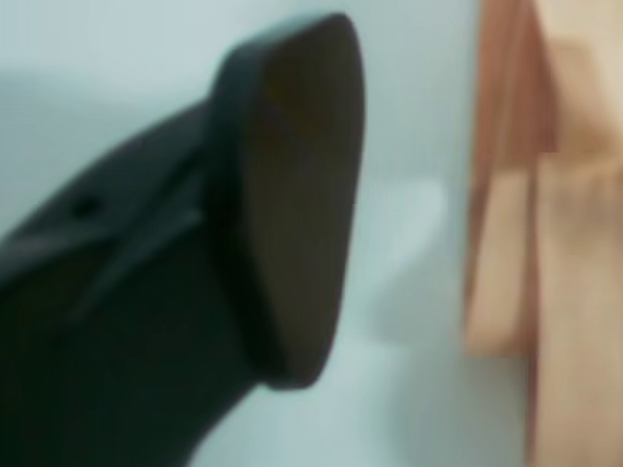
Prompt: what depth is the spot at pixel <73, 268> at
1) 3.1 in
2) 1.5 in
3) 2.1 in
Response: 1) 3.1 in

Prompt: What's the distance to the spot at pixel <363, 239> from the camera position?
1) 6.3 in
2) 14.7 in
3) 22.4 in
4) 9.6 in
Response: 1) 6.3 in

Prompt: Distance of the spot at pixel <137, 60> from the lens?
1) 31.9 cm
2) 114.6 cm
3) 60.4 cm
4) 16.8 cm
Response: 4) 16.8 cm

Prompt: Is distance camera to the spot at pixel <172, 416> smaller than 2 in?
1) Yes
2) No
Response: 2) No

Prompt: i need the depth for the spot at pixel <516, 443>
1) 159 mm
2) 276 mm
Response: 1) 159 mm

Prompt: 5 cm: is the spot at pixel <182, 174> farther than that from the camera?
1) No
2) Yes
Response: 2) Yes

